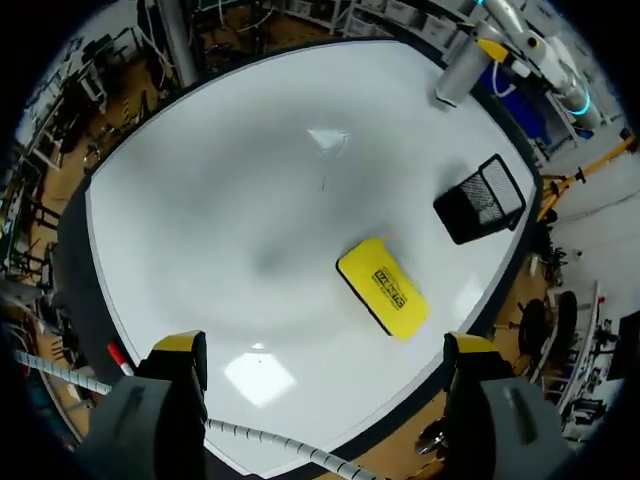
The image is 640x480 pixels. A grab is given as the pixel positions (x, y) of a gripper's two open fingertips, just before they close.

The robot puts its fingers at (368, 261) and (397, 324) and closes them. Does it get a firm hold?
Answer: No

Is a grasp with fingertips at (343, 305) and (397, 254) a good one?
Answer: Yes

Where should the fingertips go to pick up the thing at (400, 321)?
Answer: [[356, 318], [407, 270]]

